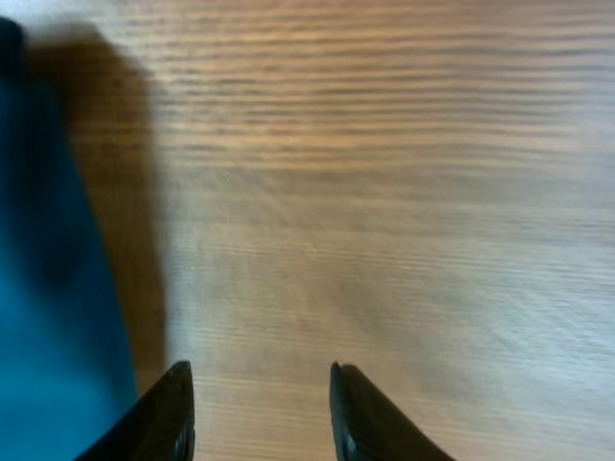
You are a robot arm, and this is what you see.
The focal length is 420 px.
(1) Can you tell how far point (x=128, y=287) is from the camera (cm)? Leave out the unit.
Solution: 14
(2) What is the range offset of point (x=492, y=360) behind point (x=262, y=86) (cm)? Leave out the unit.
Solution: 3
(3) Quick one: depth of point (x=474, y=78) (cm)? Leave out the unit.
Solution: 12
